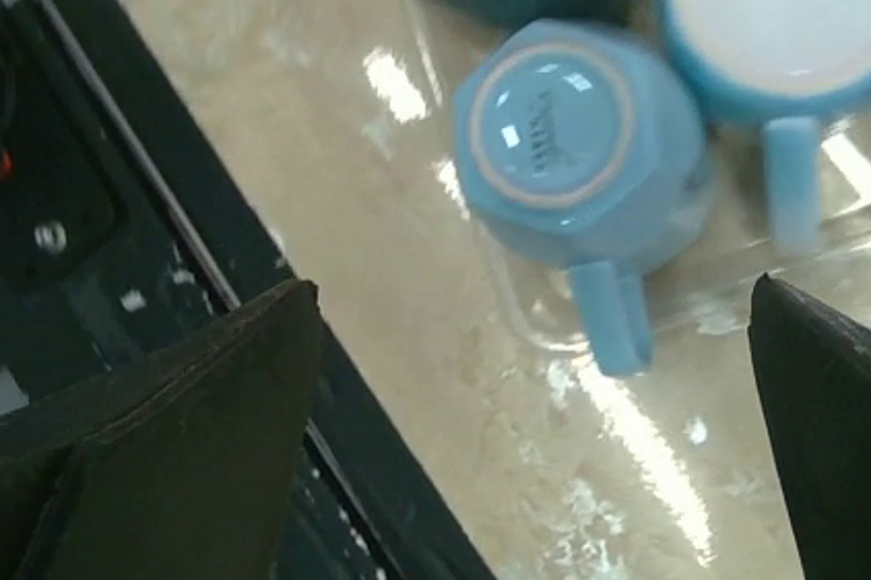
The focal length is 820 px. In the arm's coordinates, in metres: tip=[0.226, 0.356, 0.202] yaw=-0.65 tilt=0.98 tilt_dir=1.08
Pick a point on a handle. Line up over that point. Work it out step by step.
Handle: at (609, 294)
Going straight down, the gripper lands at: (610, 283)
Gap right in the image ≈ -0.001 m
Gap up in the image ≈ -0.003 m
Image right, in the arm's axes = (cos(yaw), sin(yaw)) = (cos(-0.65), sin(-0.65)) = (0.796, -0.605)
Image up, in the arm's axes = (-sin(yaw), cos(yaw)) = (0.605, 0.796)
Move = gap right * image right + gap up * image up = -0.001 * (0.796, -0.605) + (-0.003) * (0.605, 0.796) = (-0.003, -0.002) m
Goal = tip + move = (0.226, 0.356) + (-0.003, -0.002) = (0.223, 0.354) m
Length of the move = sqrt((-0.003)^2 + (-0.002)^2) = 0.004 m
Lined up before moving (within 0.02 m)? 0.004 < 0.02, so yes
